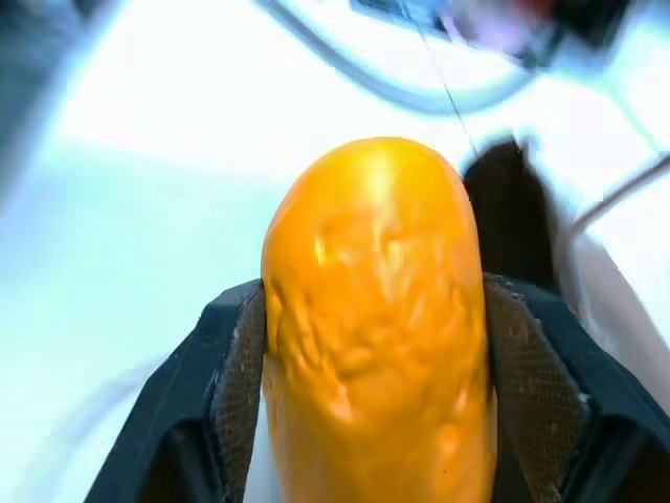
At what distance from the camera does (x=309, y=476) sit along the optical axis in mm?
81

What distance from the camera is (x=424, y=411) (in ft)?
0.250

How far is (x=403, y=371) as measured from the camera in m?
0.076

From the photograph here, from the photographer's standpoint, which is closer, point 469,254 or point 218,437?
point 218,437

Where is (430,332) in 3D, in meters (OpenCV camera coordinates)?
(0.020, 0.016, 0.078)

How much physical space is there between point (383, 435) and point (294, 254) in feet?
0.126

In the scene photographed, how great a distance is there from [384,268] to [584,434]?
0.041m

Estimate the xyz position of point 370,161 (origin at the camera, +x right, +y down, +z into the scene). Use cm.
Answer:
(0.9, -1.9, 8.8)

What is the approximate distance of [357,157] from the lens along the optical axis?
9.0cm

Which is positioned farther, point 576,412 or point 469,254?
point 469,254

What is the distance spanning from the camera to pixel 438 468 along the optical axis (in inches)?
3.04

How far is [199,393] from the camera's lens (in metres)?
0.063

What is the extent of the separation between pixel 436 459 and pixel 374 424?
14mm

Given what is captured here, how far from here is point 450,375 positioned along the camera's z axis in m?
0.078

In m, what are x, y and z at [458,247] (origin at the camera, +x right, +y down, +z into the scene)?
(0.027, 0.000, 0.086)

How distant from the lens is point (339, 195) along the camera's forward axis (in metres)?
0.086

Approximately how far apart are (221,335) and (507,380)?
53 mm

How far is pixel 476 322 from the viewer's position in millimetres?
84

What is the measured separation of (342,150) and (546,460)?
0.071 meters

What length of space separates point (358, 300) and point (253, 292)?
0.023 m

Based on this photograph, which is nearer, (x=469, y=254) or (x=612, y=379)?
(x=612, y=379)
